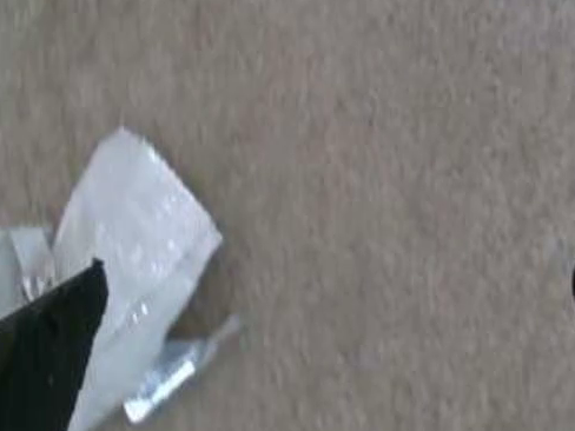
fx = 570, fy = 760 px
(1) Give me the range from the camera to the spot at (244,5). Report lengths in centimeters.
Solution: ~19.9 centimeters
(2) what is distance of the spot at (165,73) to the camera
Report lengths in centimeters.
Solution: ~20.0 centimeters
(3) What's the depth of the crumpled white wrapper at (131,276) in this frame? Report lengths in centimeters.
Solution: ~18.4 centimeters
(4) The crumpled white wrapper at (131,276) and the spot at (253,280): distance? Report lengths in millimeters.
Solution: ~44 millimeters
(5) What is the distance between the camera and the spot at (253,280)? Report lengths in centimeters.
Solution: ~20.5 centimeters
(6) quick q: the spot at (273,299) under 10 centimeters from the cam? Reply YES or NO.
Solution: NO
